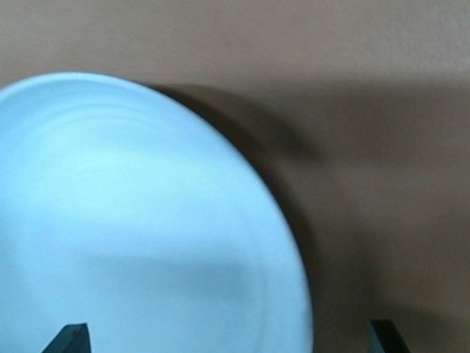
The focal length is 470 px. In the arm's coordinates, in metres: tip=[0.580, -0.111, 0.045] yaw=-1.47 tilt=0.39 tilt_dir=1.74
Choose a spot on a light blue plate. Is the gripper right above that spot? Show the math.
Light blue plate: pixel (89, 202)
Going straight down, the gripper lands at: (273, 283)
Gap right in the picture ≈ -0.100 m
Gap up in the picture ≈ 0.028 m
Picture right, in the arm's axes = (cos(yaw), sin(yaw)) = (cos(-1.47), sin(-1.47)) = (0.101, -0.995)
Picture up, in the arm's axes = (-sin(yaw), cos(yaw)) = (0.995, 0.101)
Move = gap right · picture right + gap up · picture up = -0.100 · (0.101, -0.995) + 0.028 · (0.995, 0.101) = (0.018, 0.102) m
Target = tip + move = (0.580, -0.111) + (0.018, 0.102) = (0.598, -0.009) m
Length of the move = √(0.018² + 0.102²) = 0.104 m
Lined up (within 0.02 m)? 0.104 ≥ 0.02, so no
